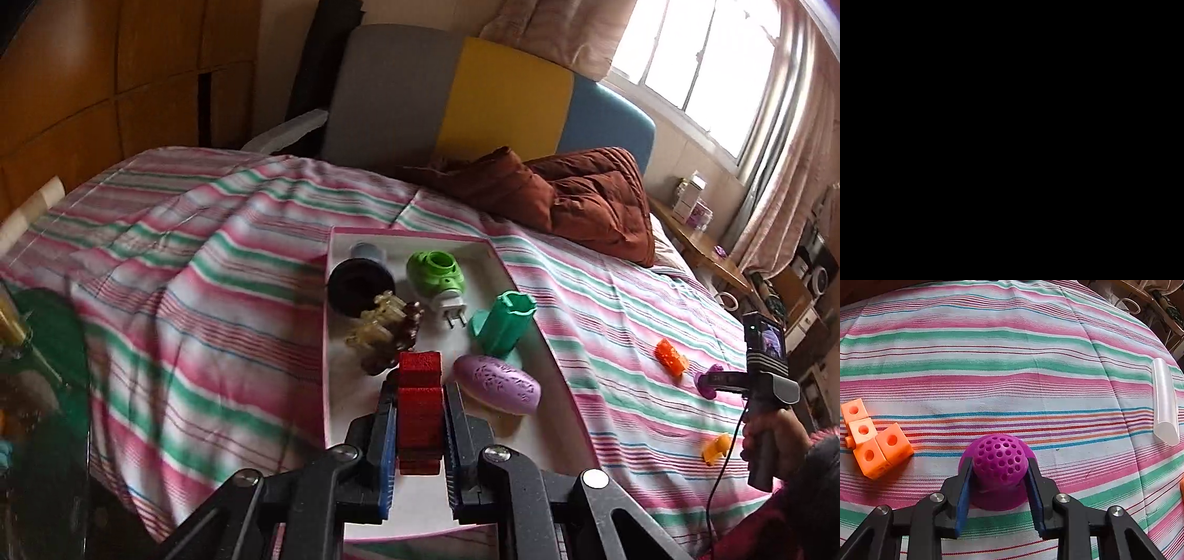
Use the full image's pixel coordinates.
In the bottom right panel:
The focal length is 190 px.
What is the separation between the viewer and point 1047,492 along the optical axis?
0.278 feet

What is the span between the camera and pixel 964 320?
0.188m

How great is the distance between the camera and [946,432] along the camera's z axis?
0.133m

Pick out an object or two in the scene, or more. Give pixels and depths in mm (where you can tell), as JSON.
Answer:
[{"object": "striped bedspread", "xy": [1003, 353], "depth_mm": 178}, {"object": "clear tube", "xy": [1165, 401]}]

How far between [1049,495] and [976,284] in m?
0.298

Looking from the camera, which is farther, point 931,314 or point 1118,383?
point 1118,383

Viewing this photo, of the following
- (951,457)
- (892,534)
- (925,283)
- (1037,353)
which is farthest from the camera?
(925,283)

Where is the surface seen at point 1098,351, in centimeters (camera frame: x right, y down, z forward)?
(12.1, -9.2, 22.2)

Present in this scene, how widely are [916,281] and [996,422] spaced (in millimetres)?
264

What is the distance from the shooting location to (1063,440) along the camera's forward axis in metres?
0.153

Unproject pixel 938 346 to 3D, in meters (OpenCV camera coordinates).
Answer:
(-0.073, -0.074, 0.165)

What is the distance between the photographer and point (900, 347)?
0.155 m

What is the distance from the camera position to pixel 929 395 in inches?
5.58

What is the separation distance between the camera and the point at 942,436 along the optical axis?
0.131 m

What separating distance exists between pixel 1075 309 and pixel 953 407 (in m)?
0.264

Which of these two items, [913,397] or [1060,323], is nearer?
[913,397]

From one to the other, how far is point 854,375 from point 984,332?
0.147m

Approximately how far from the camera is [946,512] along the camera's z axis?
7.0 cm
